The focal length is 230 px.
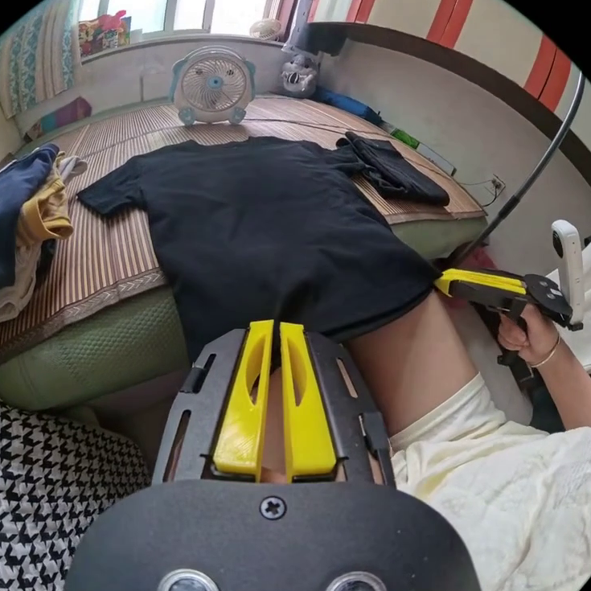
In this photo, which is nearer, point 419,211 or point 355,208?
point 355,208

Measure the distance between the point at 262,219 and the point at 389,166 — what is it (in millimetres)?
621

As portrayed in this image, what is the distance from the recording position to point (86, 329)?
25.2 centimetres

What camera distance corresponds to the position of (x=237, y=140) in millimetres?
688

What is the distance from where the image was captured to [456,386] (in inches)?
11.09

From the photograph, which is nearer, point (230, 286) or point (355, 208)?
point (230, 286)

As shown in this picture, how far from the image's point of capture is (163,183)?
40.2 centimetres

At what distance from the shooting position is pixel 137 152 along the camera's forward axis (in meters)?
0.542

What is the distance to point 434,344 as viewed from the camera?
1.012 ft

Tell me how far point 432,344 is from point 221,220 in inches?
15.30

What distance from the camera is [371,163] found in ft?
2.356

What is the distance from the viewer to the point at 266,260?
1.029 ft

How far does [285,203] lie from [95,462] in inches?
26.44

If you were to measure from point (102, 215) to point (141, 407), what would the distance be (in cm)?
61.0

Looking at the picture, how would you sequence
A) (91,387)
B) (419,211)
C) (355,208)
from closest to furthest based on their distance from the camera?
(91,387) → (355,208) → (419,211)

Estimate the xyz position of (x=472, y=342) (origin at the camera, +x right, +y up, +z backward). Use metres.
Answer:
(1.280, -0.280, -1.326)

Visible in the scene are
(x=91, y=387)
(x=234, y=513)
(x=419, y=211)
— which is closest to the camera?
(x=234, y=513)

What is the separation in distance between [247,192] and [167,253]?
19.6 cm

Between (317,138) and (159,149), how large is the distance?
0.633m

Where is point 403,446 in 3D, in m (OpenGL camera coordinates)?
(0.171, -0.220, -0.271)

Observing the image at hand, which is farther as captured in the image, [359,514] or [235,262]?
[235,262]

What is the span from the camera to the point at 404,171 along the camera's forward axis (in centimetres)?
76.5

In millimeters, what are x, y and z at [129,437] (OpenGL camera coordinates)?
(-547, -444, -510)
